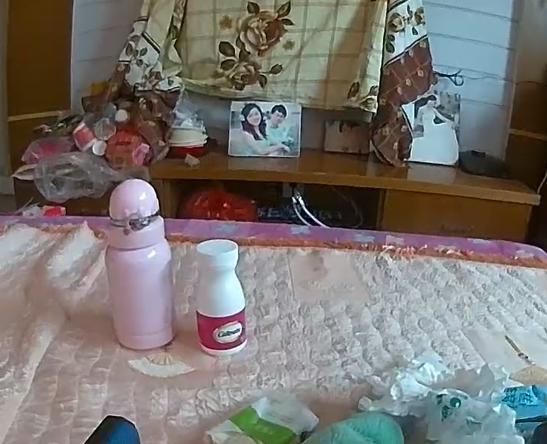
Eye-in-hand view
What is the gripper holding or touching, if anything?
Nothing that can be seen.
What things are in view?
A pink flask, a white bottle with a pink label, crumpled wrappers, a quilted bed cover, a wooden cabinet, framed photos, plastic bags and a floral cloth are in view.
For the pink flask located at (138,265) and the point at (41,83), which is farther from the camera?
The point at (41,83).
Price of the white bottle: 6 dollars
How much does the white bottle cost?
The white bottle costs 6 dollars.
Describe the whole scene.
This is a room seen from over a bed with a pale pink quilted cover, with bottles standing on it and crumpled packaging near the front. Behind the bed is a wooden cabinet with framed photos and a pile of plastic bags and other items. A floral cloth hangs above the cabinet.
